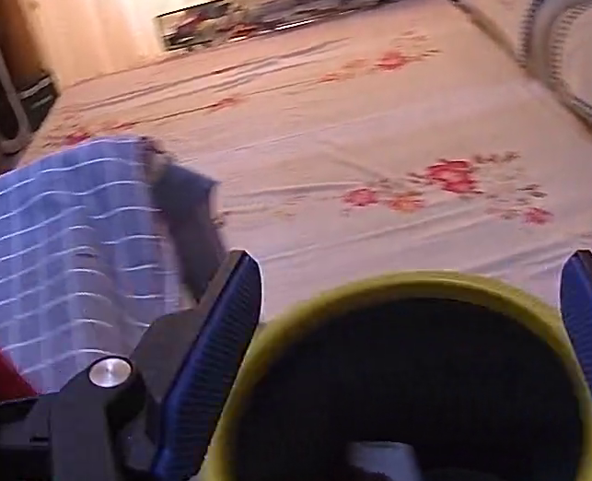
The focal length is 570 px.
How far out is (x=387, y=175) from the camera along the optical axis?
1310 mm

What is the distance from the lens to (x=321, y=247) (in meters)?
1.171

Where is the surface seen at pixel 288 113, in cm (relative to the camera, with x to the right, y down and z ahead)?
(-2.5, -37.8, 168.1)

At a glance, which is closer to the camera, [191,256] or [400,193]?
[191,256]

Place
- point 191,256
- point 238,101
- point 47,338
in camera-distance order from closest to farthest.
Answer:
point 47,338 < point 191,256 < point 238,101

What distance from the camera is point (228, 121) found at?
174.8cm

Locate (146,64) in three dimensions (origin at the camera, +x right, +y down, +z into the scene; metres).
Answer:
(-0.721, -0.786, 2.507)

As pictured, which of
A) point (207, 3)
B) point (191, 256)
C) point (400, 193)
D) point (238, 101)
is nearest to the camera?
point (191, 256)

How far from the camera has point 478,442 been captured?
42.5cm

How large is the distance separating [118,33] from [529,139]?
86.51 inches

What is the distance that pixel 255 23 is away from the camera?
7.920 ft

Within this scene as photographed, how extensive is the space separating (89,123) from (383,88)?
1151mm

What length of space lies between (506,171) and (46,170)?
0.999 meters

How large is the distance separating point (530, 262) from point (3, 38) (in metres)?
2.538

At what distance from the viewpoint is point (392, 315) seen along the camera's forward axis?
1.268 feet

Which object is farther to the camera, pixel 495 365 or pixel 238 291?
pixel 495 365

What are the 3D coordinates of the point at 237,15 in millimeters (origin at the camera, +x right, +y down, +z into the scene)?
(-288, -1000, 2421)

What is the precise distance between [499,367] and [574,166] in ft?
3.073

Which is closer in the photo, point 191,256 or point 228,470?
point 228,470

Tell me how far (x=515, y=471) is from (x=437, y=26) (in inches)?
73.66

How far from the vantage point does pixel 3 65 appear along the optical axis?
2.311 metres

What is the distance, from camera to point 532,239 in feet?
3.329

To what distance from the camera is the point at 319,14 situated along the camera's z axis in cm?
233.9
